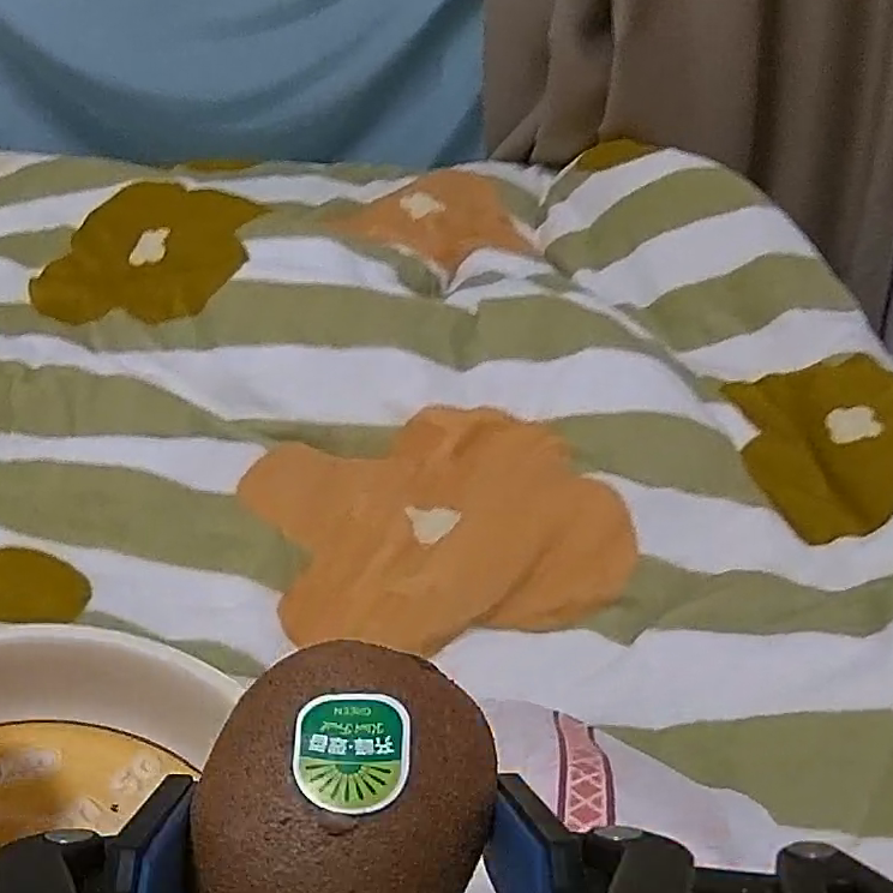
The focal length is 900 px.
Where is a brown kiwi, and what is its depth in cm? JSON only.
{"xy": [342, 852], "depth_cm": 11.6}
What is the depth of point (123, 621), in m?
0.564
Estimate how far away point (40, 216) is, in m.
0.972
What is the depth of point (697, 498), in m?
0.602
